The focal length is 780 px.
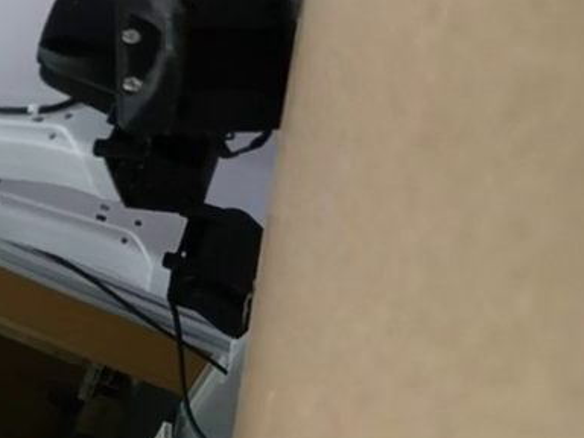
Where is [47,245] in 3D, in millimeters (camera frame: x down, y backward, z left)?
(22, -595, 193)

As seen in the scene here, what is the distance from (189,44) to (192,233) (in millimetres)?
276

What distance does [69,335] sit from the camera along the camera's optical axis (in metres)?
1.768

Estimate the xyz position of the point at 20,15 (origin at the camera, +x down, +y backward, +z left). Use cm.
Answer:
(-21.4, -77.4, 28.6)

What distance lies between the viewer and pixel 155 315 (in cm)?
92.0

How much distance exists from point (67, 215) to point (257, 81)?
29.0 centimetres

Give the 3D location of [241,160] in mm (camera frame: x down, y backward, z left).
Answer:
(-66, -872, 57)

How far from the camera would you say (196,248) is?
1.996 feet

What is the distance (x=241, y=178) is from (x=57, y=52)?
18.82 inches

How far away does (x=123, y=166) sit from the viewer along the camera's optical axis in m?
0.490

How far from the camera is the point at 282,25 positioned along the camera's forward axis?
0.359m

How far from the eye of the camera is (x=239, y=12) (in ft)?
1.167

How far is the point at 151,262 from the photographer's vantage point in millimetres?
603

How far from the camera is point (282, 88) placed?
0.361m

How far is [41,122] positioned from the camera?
0.499 metres
